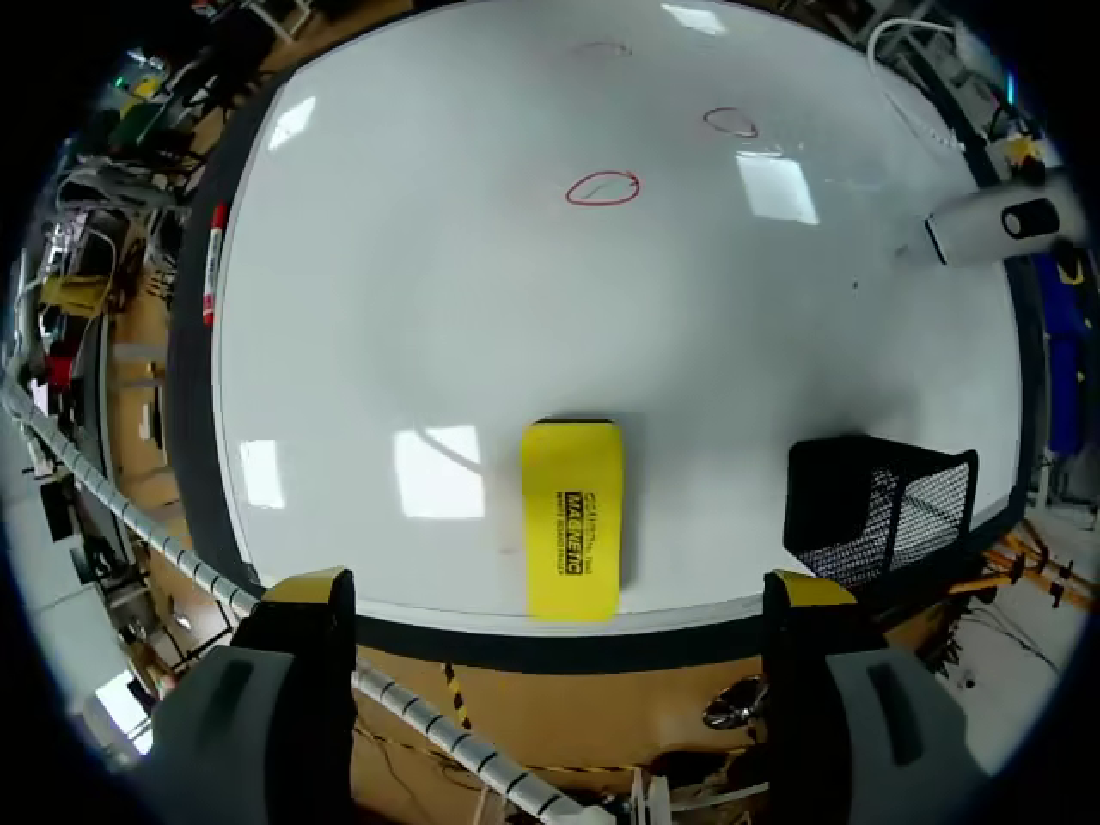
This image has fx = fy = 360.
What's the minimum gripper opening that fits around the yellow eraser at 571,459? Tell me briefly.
The estimated width of the yellow eraser at 571,459 is 5 cm.
